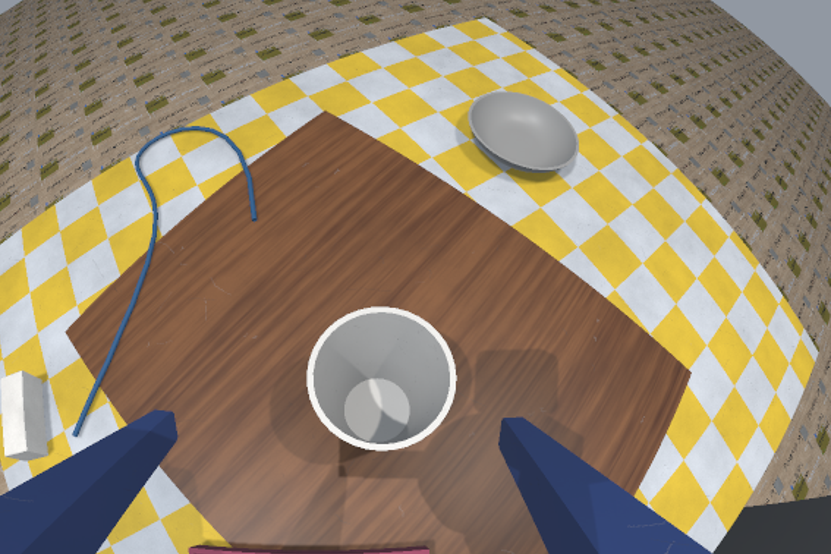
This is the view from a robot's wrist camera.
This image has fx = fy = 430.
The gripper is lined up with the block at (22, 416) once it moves 25.3 cm to the left and 7.2 cm down.
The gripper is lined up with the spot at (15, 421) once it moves 26.1 cm to the left and 7.6 cm down.
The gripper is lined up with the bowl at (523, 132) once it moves 16.8 cm to the right and 15.6 cm up.
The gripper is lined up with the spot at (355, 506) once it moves 0.2 cm to the right and 11.7 cm down.
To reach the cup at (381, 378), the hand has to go right.
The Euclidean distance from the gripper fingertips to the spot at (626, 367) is 27.6 cm.
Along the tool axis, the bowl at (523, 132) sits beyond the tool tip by 31.2 cm.
